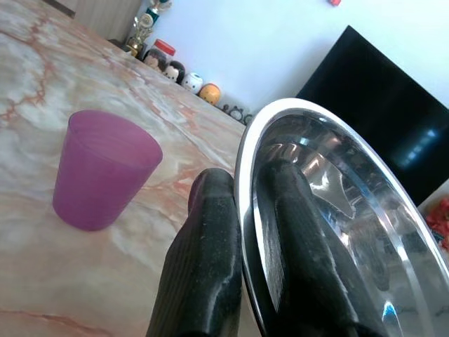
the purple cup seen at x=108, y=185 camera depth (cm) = 21
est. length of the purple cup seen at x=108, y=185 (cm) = 10
